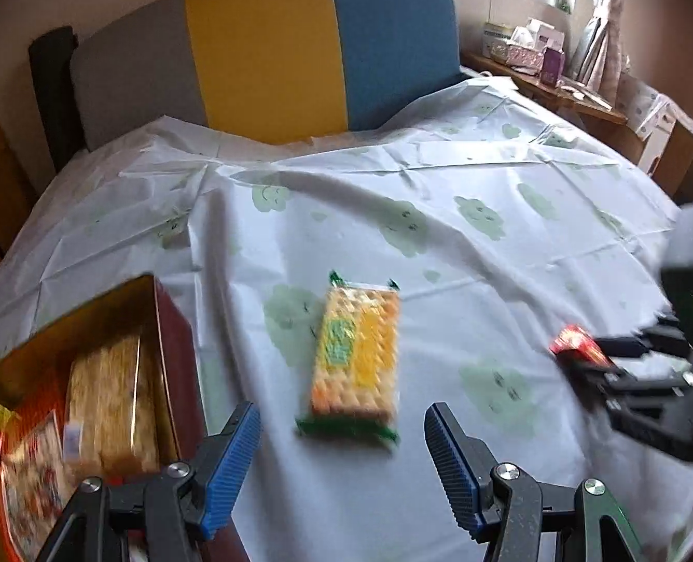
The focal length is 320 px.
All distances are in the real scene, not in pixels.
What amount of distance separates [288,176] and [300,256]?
0.120 m

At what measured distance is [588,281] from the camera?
0.817 feet

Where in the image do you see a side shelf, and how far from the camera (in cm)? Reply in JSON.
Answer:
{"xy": [567, 98], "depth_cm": 66.7}

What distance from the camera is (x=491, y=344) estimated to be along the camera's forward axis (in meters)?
0.209

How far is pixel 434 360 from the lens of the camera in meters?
0.201

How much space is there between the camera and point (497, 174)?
1.168ft

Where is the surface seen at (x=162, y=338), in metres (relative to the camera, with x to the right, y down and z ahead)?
(-0.103, 0.030, 0.155)

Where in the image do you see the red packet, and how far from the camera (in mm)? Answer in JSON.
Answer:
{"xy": [577, 344], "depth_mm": 192}

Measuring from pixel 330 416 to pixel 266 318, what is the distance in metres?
0.084

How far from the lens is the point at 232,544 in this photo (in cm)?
11.4

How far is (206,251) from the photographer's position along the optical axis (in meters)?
0.259

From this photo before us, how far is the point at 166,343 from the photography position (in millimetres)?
160

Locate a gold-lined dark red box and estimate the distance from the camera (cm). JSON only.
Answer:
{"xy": [172, 334], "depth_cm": 17.6}

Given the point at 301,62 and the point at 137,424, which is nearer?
the point at 137,424

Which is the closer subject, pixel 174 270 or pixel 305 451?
pixel 305 451

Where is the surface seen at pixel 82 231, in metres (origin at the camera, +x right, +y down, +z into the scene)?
(-0.360, -0.082, 0.324)

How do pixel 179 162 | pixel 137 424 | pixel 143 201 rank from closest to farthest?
pixel 137 424, pixel 143 201, pixel 179 162

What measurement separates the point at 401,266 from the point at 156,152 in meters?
0.471

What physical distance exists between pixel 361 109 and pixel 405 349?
794mm

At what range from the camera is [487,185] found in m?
0.338
